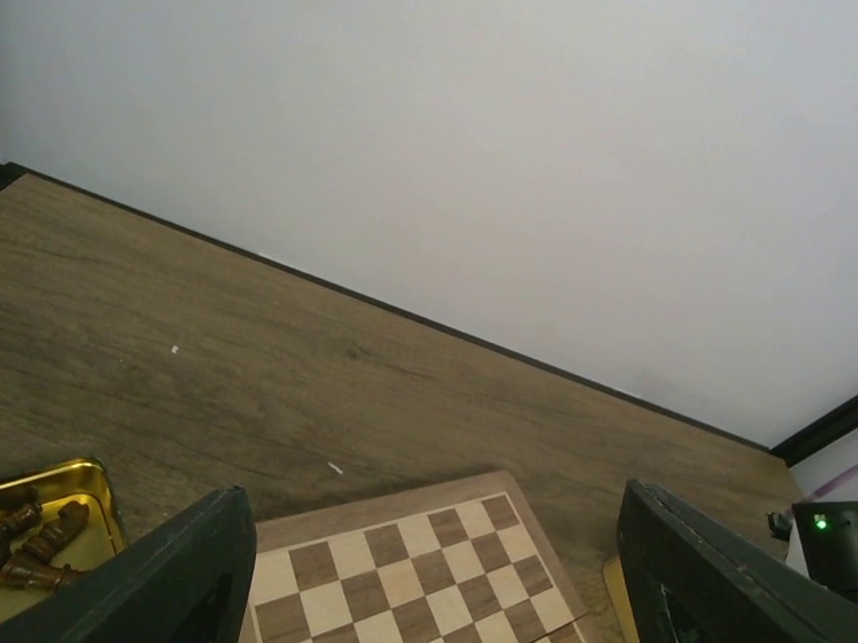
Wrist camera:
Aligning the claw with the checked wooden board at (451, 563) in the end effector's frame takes 0.5 inches to the right and 11.1 inches down.
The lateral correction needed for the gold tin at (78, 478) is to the left.
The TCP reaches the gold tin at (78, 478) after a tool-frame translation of 9.2 inches to the left, 6.4 inches down and 7.6 inches forward.
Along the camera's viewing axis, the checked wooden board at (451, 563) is 16.8 inches out.
